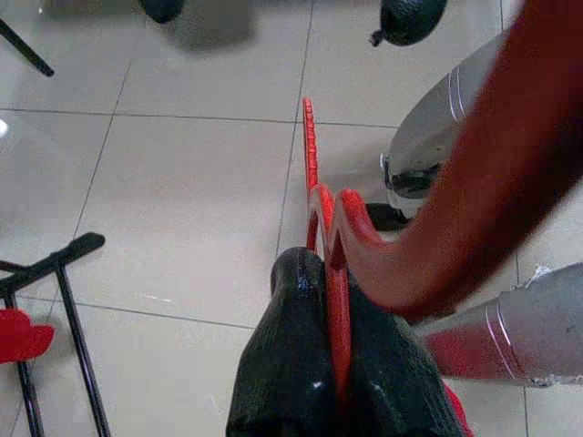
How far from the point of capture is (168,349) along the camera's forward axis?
0.813 m

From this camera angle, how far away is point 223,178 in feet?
2.989

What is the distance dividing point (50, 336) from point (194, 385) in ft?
0.974

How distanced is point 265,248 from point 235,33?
0.634m

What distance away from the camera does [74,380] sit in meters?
0.813

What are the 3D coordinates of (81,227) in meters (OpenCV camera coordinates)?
(-0.530, 0.005, 0.913)

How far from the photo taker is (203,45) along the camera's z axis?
1.026m

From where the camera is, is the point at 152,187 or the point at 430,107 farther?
the point at 152,187

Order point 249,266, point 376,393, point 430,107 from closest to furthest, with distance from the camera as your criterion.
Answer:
1. point 376,393
2. point 430,107
3. point 249,266

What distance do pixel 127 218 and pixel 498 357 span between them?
837 mm

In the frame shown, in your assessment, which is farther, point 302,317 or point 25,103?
point 25,103

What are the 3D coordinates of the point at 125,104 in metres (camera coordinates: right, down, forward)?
(-0.461, -0.330, 0.995)

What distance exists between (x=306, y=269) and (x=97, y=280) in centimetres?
93.0

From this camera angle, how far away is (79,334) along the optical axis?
2.759 ft

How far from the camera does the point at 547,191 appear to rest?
52 millimetres

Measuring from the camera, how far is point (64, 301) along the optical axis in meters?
0.866

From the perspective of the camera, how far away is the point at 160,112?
979mm

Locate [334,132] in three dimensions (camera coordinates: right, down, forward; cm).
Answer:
(10.2, -23.1, 91.8)

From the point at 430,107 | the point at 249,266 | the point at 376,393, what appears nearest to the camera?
the point at 376,393

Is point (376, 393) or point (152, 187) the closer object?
point (376, 393)

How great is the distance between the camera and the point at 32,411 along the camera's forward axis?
797mm

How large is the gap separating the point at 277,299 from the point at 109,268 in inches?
36.25

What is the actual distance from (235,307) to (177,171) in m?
0.375
